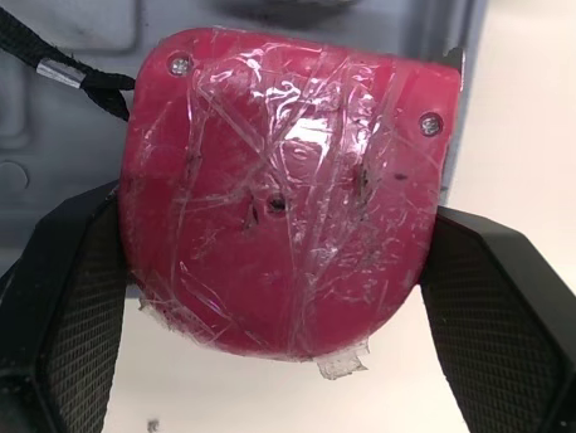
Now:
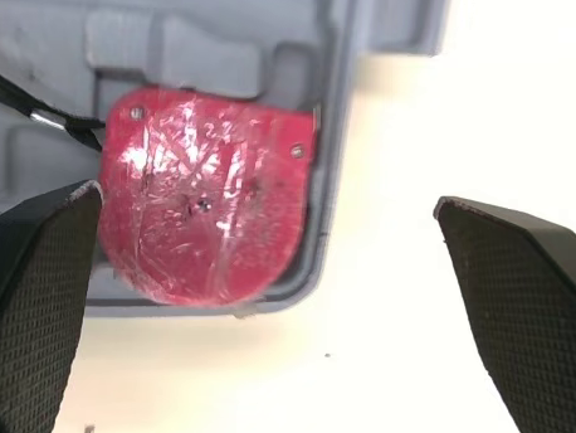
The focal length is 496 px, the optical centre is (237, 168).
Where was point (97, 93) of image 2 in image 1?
[139, 3]
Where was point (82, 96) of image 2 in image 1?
[119, 7]
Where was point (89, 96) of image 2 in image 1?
[129, 6]
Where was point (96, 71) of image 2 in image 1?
out of view
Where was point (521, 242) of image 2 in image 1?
on the gripper
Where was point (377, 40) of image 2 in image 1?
out of view
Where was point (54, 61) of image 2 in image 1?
out of view
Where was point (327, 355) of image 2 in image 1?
hidden
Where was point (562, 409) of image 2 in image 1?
on the gripper
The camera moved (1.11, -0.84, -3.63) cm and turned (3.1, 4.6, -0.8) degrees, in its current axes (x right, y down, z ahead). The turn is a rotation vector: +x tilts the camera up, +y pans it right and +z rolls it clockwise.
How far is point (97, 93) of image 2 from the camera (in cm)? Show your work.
Match in image 1: (139, 3)
Lens distortion: small
Corrected for the turn = (139, 3) rotated by (-3.1, -4.6, 0.8) degrees = (101, 28)
Shift in y = 28 − 93 = -65 px
Pixels from centre = 28 − 168 = -140 px
Depth = (focal length × move down − pixels from centre × move ahead) ÷ shift = (496 × (-0.84) − (-140) × (-3.63)) ÷ (-65) = (-416.64 − 508.2) ÷ (-65) = -924.84 ÷ (-65) = 14.2 cm
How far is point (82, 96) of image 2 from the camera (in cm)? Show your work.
Match in image 1: (119, 7)
Lens distortion: small
Corrected for the turn = (119, 7) rotated by (-3.1, -4.6, 0.8) degrees = (80, 31)
Shift in y = 31 − 96 = -65 px
Pixels from centre = 31 − 168 = -137 px
Depth = (focal length × move down − pixels from centre × move ahead) ÷ shift = (496 × (-0.84) − (-137) × (-3.63)) ÷ (-65) = (-416.64 − 497.31) ÷ (-65) = -913.95 ÷ (-65) = 14.1 cm
